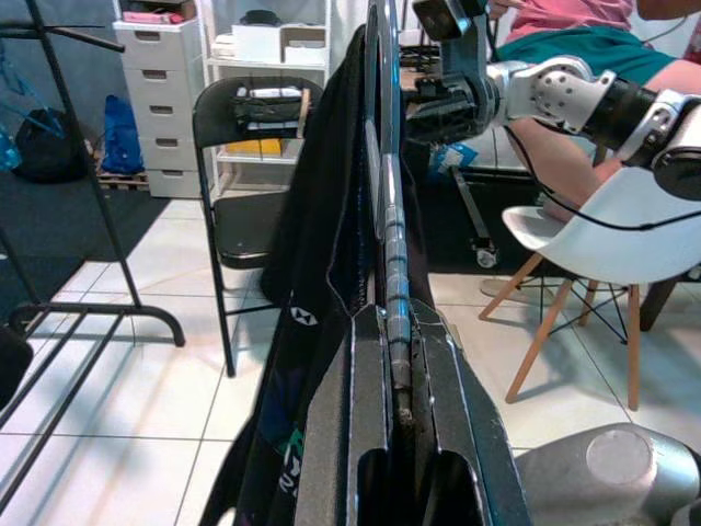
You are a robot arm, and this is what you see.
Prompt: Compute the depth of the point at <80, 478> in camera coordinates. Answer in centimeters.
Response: Depth: 92.6 cm.

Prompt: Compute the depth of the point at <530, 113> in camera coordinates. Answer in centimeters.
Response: Depth: 41.2 cm.

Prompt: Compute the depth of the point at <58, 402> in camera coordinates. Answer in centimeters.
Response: Depth: 106.6 cm.

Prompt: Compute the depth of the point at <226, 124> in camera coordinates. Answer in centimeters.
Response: Depth: 118.2 cm.

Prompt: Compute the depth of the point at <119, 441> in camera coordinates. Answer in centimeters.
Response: Depth: 99.1 cm.

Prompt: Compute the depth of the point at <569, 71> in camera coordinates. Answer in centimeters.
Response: Depth: 38.0 cm.

